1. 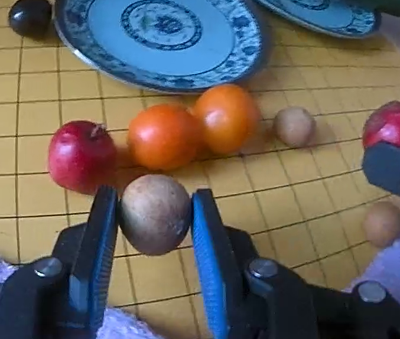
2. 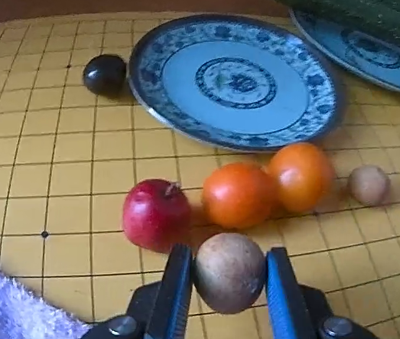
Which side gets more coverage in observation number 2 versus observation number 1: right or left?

Left

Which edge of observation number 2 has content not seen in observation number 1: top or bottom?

Top

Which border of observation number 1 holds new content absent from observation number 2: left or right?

Right

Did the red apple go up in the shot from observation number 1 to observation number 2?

No

